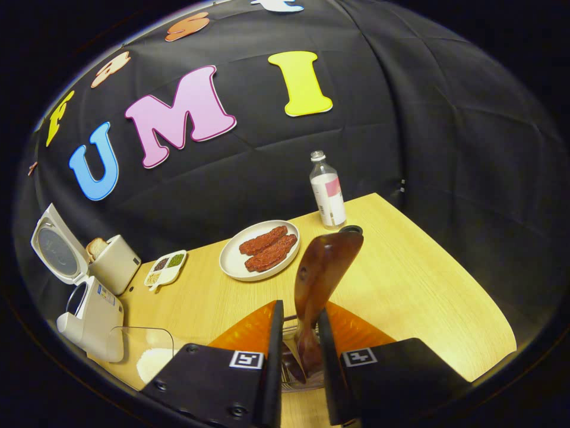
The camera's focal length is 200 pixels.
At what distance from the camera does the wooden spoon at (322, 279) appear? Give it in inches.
3.6 in
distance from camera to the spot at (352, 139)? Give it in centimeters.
57.0 cm
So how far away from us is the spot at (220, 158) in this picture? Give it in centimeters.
53.8 cm
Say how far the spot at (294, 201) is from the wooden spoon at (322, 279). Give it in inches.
21.7 in
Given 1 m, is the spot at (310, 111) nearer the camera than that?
yes
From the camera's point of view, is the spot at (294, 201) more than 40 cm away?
yes
